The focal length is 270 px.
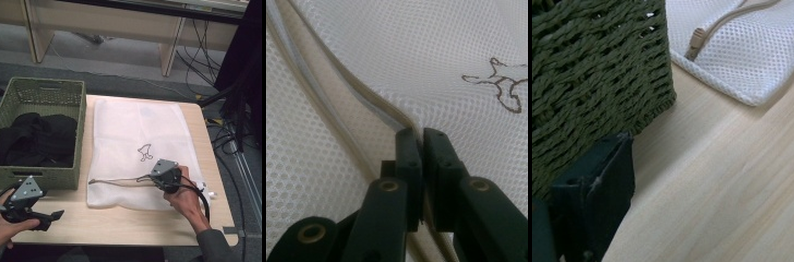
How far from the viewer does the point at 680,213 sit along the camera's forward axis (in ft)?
0.563

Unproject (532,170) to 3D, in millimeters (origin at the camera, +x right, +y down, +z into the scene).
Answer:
(-66, 20, 151)

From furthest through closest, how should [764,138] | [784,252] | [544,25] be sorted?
[764,138] > [784,252] > [544,25]

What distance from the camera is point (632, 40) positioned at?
14.9cm

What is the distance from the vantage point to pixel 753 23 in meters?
0.229

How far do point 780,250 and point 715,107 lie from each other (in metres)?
0.112

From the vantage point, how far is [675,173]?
0.609ft

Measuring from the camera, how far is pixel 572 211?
0.225 ft

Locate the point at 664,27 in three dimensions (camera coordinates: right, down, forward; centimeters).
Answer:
(0.1, -6.3, 16.1)

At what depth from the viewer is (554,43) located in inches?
4.72

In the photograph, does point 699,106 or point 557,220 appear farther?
point 699,106

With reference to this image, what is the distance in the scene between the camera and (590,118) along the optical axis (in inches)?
6.25

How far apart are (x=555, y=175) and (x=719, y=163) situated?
0.336 ft

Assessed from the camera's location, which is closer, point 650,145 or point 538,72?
point 538,72

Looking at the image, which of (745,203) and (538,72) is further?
(745,203)

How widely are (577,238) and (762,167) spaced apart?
0.144 m

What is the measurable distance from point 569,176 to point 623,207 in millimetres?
25

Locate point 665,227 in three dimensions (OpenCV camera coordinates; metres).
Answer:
(0.002, 0.060, 0.168)

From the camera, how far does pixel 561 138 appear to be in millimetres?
151

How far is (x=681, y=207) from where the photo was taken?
17.3cm

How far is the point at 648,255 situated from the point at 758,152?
0.100m

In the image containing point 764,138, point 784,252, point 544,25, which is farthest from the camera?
point 764,138

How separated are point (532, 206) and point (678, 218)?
11.5cm
